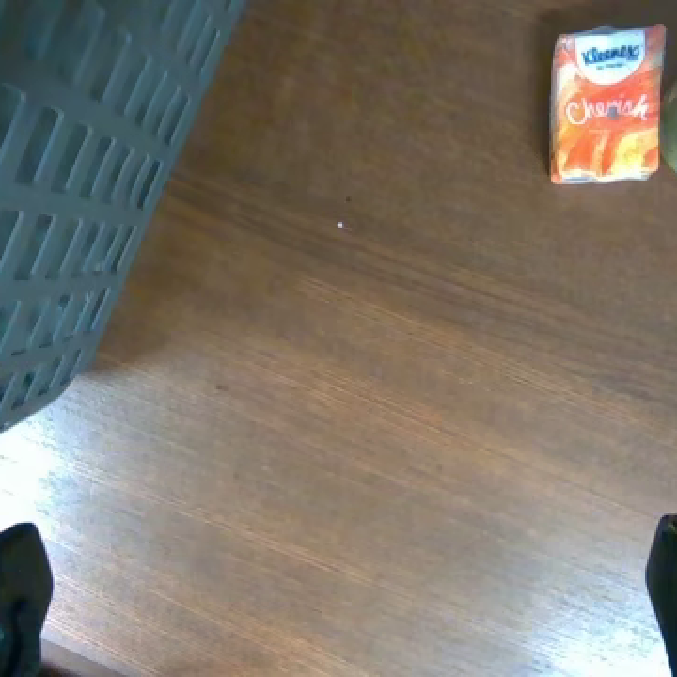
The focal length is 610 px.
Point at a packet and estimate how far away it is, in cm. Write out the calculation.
Position in the image: (608, 62)
Opposite edges: (551, 105), (659, 105)
Span in the image = 659 - 551 = 108 px
Actual span ~ 5.4 cm
Distance from the camera = focal length * actual span / span in the image = 610 * 5.4 / 108 = 30.5 cm
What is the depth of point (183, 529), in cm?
38.7
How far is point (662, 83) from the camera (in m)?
0.338
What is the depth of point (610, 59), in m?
0.315
